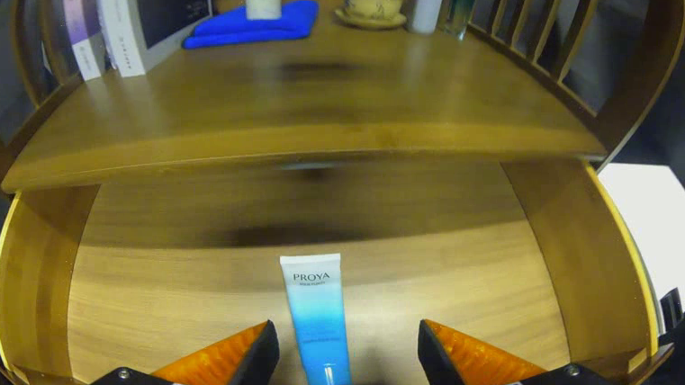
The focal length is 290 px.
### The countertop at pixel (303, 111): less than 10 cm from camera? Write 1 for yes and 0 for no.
0

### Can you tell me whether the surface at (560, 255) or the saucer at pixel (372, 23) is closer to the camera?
surface at (560, 255)

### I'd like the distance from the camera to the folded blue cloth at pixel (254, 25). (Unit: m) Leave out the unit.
0.251

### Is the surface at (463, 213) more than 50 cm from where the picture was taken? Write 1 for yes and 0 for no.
0

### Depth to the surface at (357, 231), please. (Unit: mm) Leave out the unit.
255

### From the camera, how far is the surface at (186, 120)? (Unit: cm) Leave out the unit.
17.1

